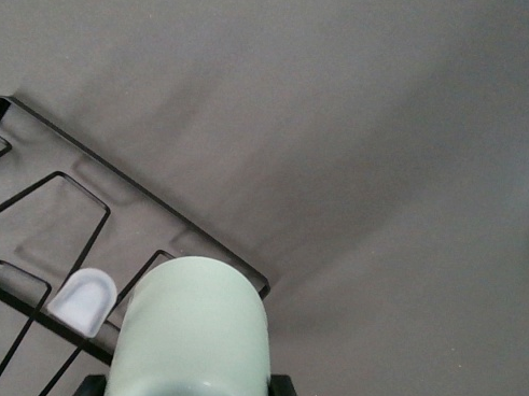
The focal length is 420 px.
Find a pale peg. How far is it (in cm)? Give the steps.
Position in the image: (82, 300)
Opposite edges: (67, 326), (103, 271)
Size in the image = sqrt((103 - 67)**2 + (326 - 271)**2) = 66 px
Actual size ~ 2.4 cm
Depth = focal length * actual size / size in the image = 420 * 2.4 / 66 = 15.3 cm
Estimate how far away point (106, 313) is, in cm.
15.3
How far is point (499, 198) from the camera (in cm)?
30.9
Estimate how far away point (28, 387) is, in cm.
34.4
